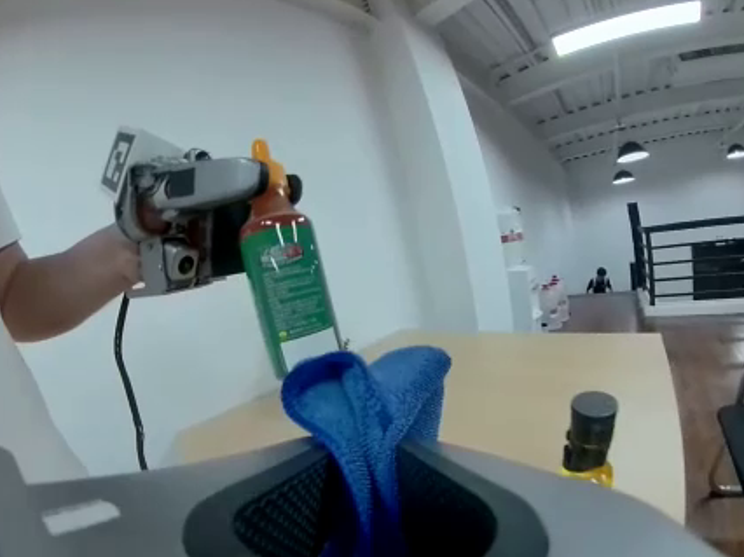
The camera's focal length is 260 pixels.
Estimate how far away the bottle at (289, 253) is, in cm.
16.6
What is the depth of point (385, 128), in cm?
126.5
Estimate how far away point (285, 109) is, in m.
0.91
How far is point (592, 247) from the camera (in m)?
4.53
